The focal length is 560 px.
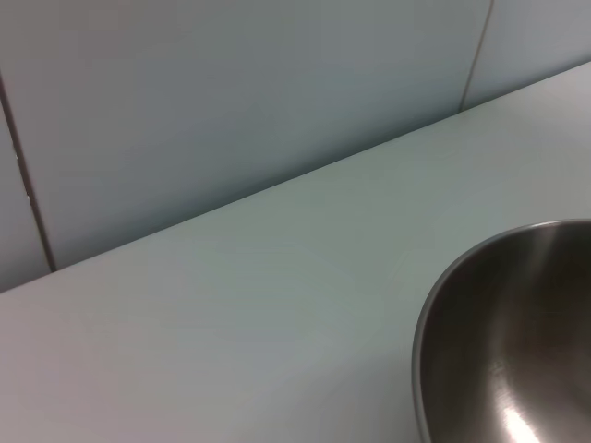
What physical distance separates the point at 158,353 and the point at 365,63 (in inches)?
9.77

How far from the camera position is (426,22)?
0.43 metres

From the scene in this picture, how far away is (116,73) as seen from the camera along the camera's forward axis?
300mm

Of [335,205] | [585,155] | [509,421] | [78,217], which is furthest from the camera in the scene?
[585,155]

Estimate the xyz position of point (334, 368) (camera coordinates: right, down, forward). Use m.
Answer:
(0.024, 0.077, 0.300)

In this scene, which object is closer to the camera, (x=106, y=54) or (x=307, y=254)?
(x=106, y=54)

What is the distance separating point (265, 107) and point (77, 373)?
199 millimetres

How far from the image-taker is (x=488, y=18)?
47.4 centimetres

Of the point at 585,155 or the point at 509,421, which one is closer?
the point at 509,421

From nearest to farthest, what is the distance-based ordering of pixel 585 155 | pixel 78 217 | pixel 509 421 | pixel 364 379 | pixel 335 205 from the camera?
pixel 509 421 < pixel 364 379 < pixel 78 217 < pixel 335 205 < pixel 585 155

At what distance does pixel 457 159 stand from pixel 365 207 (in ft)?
0.35

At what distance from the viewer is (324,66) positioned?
0.39 m

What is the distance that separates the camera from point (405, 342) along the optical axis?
0.32m

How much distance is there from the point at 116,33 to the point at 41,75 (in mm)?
43

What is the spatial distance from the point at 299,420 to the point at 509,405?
0.10 meters

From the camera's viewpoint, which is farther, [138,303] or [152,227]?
[152,227]

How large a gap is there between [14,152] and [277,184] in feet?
0.62

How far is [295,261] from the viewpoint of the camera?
35.9 cm

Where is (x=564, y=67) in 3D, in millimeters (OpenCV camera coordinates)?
(296, -168, 611)

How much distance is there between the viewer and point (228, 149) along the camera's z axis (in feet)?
1.24

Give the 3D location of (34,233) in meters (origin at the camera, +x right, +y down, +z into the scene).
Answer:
(-0.148, 0.006, 0.330)

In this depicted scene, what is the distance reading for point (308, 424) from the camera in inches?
10.86

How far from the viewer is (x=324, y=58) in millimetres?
381
